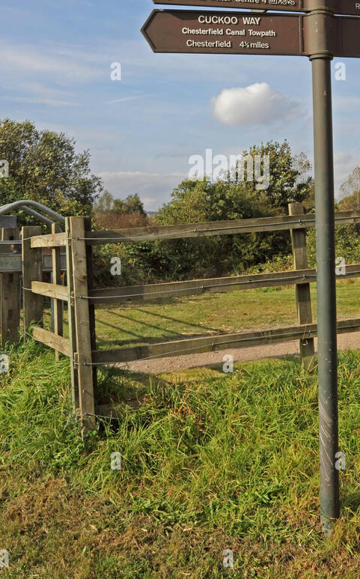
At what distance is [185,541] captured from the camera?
12.8ft

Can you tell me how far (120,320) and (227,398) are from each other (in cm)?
697

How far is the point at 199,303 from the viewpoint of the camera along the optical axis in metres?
13.5

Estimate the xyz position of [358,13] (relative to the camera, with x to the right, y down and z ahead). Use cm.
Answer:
(105, -161, 353)

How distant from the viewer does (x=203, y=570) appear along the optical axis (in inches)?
143

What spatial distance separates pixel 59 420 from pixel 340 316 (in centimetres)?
563

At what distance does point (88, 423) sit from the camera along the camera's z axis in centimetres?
489

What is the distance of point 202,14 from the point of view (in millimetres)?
3410

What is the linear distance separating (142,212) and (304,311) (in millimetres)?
23234

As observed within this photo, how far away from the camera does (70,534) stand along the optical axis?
4092 millimetres

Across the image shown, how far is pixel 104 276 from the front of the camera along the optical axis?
16.2m

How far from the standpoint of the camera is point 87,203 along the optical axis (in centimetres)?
3442

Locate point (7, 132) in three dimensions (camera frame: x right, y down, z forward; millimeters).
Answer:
(-9313, -8523, 34739)

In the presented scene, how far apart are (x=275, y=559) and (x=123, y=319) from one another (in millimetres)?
8316

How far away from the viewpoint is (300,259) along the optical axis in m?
5.16

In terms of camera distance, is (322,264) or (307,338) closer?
(322,264)

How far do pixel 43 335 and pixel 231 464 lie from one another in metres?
2.46

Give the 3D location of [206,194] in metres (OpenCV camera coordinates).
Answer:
(0.82, -2.89, 19.36)

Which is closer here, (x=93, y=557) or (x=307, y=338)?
(x=93, y=557)

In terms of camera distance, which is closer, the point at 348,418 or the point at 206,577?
the point at 206,577

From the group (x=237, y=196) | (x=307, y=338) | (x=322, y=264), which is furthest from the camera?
(x=237, y=196)

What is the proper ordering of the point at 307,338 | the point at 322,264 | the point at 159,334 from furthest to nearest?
the point at 159,334 → the point at 307,338 → the point at 322,264

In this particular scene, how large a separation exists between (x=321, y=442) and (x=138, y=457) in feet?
4.57
